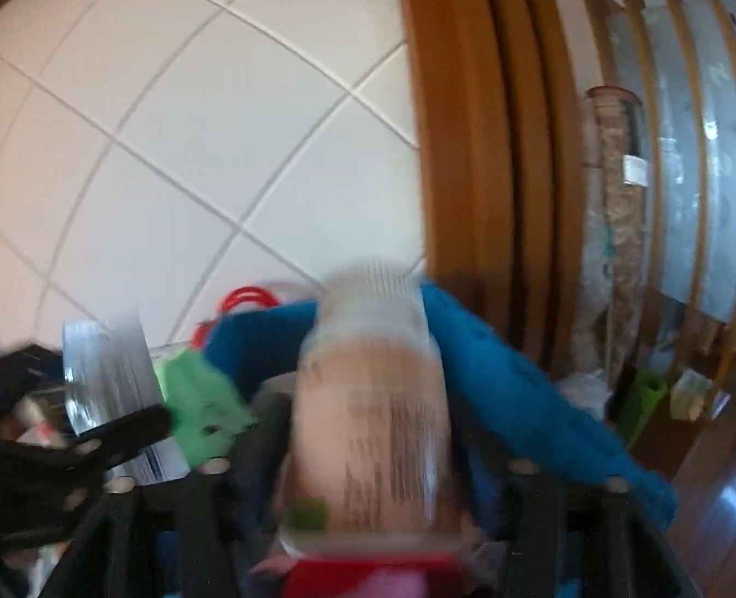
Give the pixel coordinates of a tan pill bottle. column 370, row 404
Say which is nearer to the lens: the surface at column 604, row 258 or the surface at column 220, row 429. the surface at column 220, row 429
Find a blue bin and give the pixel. column 512, row 387
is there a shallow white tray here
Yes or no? no
